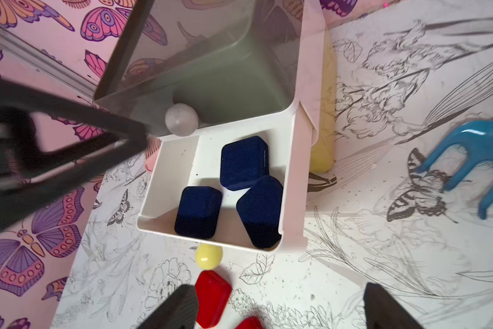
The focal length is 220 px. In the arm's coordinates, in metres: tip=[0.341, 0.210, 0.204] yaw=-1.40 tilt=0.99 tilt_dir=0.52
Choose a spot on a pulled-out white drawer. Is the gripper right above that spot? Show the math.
Pulled-out white drawer: pixel (294, 184)
Where the gripper would land: (358, 290)
Offset right in the picture ~ -0.026 m
Offset up in the picture ~ 0.084 m
Picture right, in the arm's axes = (cos(yaw), sin(yaw)) = (cos(-1.40), sin(-1.40)) = (0.170, -0.985)
Picture up, in the arm's axes = (-sin(yaw), cos(yaw)) = (0.985, 0.170)
Move = offset right * picture right + offset up * picture up = -0.026 * (0.170, -0.985) + 0.084 * (0.985, 0.170) = (0.078, 0.040) m
New position = tip + move = (0.341, 0.210) + (0.078, 0.040) = (0.419, 0.250) m
Distance to move = sqrt(0.078**2 + 0.040**2) = 0.088 m
Lined up (within 0.02 m)? 0.088 >= 0.02, so no
